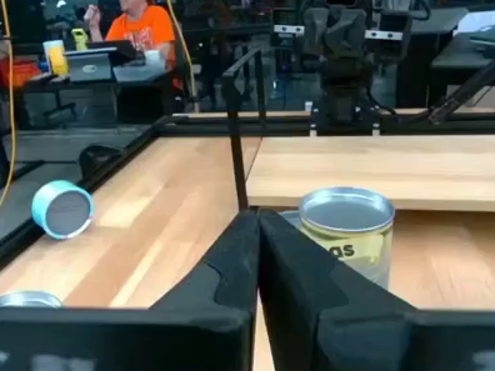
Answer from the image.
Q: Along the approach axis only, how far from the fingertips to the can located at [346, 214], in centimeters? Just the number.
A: 15.9
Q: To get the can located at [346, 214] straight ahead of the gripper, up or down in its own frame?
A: down
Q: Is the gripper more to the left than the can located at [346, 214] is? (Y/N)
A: Y
